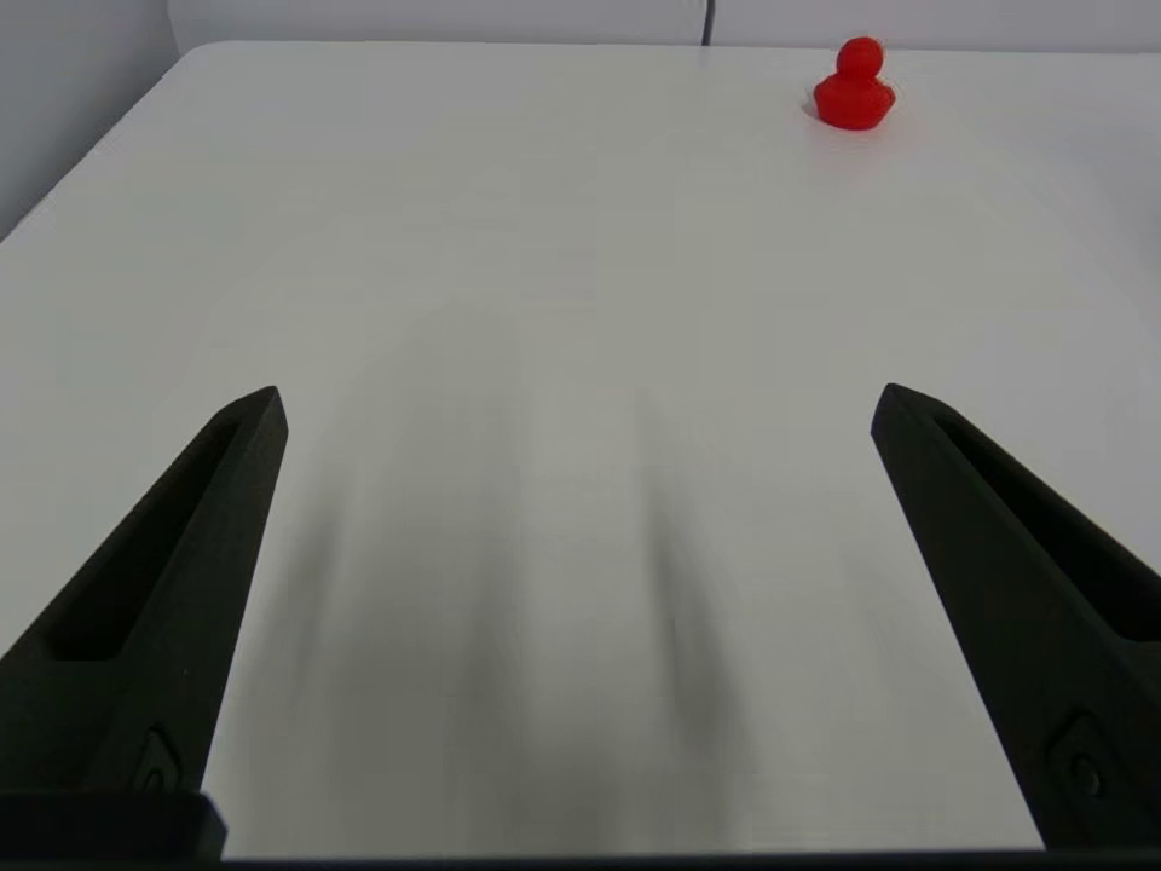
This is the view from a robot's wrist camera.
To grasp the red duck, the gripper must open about 3.9 cm.
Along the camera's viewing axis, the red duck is 45.4 cm out.
